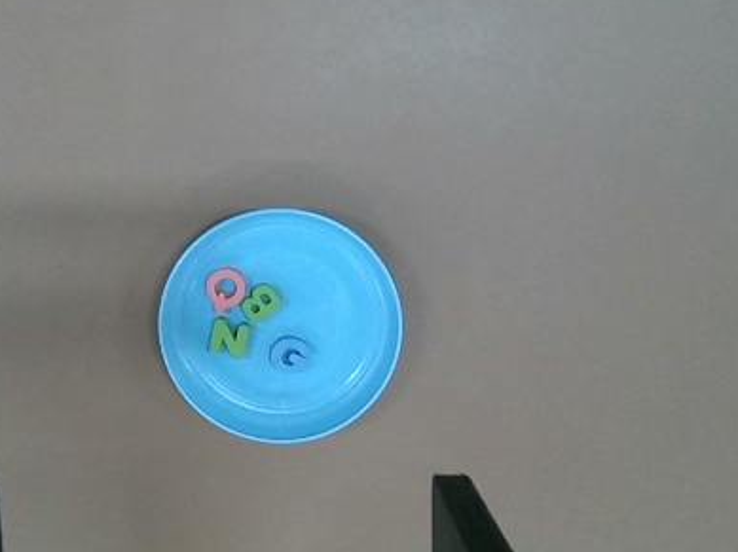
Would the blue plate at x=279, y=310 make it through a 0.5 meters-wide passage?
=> Yes.
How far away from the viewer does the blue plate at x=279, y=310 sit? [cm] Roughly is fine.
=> 61 centimeters.
